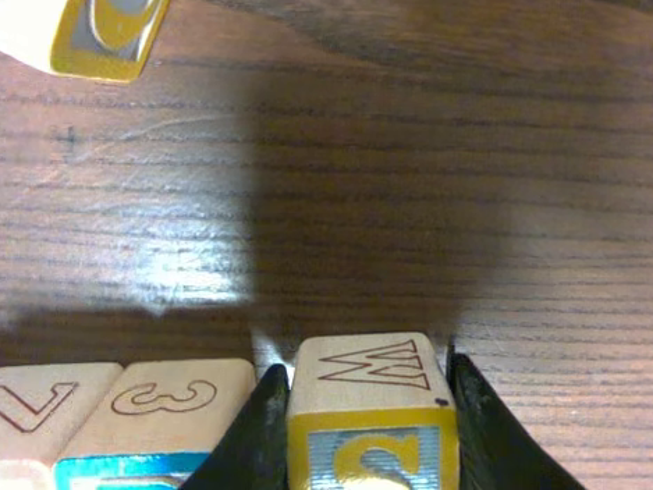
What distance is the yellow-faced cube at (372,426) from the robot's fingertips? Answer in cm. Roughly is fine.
2 cm in a straight line.
